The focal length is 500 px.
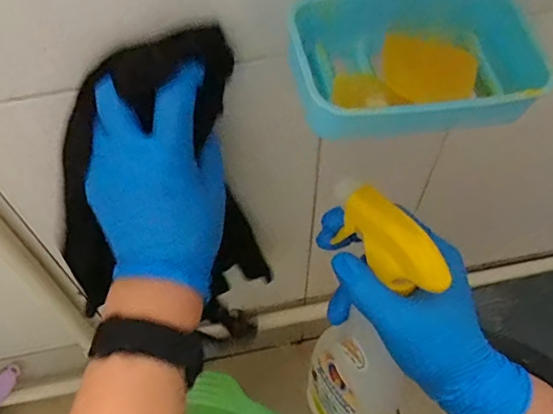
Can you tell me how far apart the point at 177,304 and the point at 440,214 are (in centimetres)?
62.4

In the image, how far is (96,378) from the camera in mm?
268

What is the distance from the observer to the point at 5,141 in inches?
12.96

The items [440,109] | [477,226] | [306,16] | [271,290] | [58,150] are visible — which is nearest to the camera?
[440,109]

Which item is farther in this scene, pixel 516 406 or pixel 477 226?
pixel 477 226

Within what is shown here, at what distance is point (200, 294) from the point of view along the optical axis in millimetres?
314

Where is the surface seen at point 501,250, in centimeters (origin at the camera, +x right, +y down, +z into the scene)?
(35.4, 7.1, 81.3)

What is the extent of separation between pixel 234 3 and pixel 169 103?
0.07 m

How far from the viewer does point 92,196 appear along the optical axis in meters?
0.31

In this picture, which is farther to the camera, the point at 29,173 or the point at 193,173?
the point at 29,173

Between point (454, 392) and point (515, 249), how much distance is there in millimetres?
568

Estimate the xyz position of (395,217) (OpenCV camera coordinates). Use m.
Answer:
(0.067, 0.006, 0.290)

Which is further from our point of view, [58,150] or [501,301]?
[501,301]

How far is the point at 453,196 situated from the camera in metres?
0.81

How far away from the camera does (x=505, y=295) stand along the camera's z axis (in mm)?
654

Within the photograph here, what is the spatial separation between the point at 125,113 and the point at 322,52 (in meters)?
0.12

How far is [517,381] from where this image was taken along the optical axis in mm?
302

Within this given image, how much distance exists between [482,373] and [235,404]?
0.30m

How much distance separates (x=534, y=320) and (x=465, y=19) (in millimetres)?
473

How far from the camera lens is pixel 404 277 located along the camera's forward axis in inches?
11.49

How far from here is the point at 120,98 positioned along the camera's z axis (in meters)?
0.28

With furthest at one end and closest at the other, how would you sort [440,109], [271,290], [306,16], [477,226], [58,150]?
[477,226]
[271,290]
[58,150]
[306,16]
[440,109]

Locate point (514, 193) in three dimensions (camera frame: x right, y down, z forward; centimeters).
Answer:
(34.5, -1.7, 75.5)
